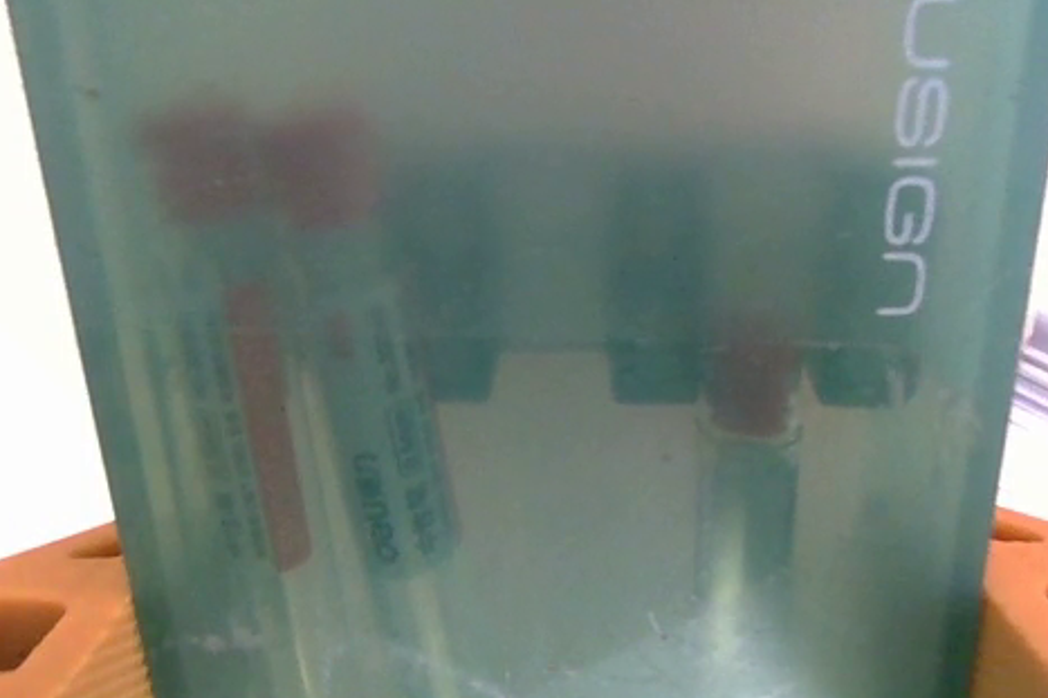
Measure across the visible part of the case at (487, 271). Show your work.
Actual size ≈ 6.9 cm
Endpoints: (66, 282), (1033, 258)
Size in pixels = sqrt((1033 - 66)^2 + (282 - 258)^2) = 967 px
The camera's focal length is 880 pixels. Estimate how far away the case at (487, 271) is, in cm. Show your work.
Depth = focal length * actual size / size in pixels = 880 * 6.9 / 967 = 6.3 cm
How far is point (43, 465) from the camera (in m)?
0.226
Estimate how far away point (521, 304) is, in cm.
6.3
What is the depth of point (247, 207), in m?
0.062
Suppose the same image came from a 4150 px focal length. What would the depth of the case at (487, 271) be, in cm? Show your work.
Depth = focal length * actual size / size in pixels = 4150 * 6.9 / 967 = 29.6 cm
